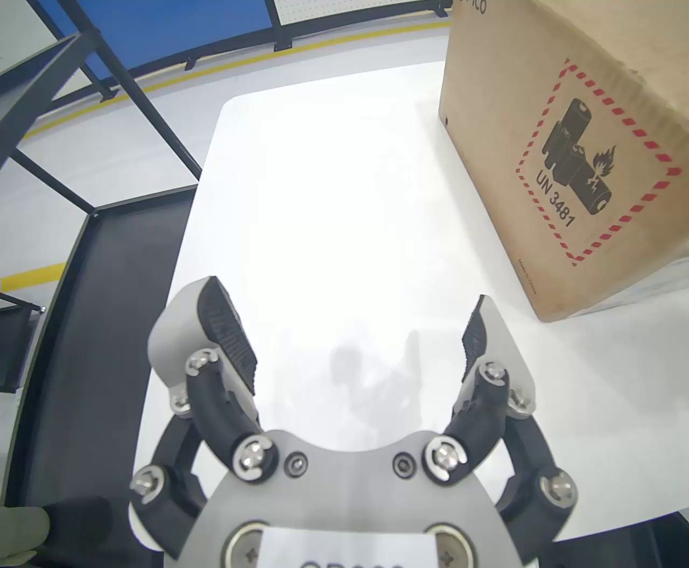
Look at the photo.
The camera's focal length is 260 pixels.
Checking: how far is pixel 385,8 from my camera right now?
Roughly 65.5 inches.
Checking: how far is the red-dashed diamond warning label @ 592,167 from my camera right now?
Roughly 5.3 inches.
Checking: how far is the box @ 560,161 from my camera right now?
Roughly 6.2 inches.
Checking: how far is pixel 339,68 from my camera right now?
Roughly 62.1 inches.
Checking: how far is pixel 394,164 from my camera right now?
Roughly 12.6 inches.
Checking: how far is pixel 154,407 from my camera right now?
Roughly 9.3 inches.
